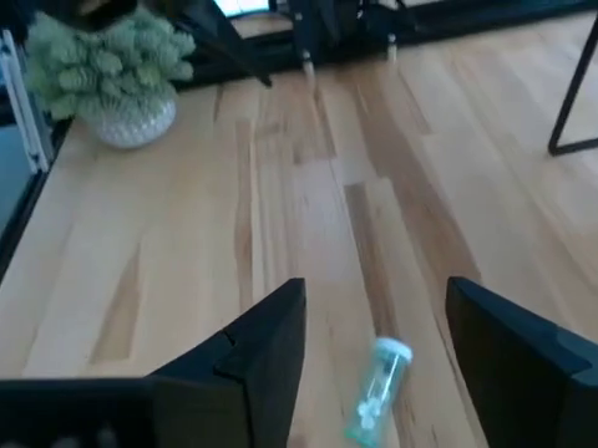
Query: Tell me the end-effector-frame translation to the potted plant. Answer in inches. Return JSON. Count right and up and forward as positive.
Result: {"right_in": -9, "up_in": 2, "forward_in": 12}
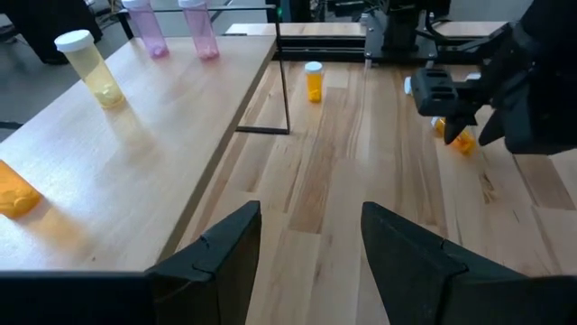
Query: Tell me the end-effector-frame translation to the pale yellow bottle at (75, 41). Answer in inches. Return JSON. Use signs: + is right and up and forward.
Result: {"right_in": -7, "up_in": 3, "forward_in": 6}
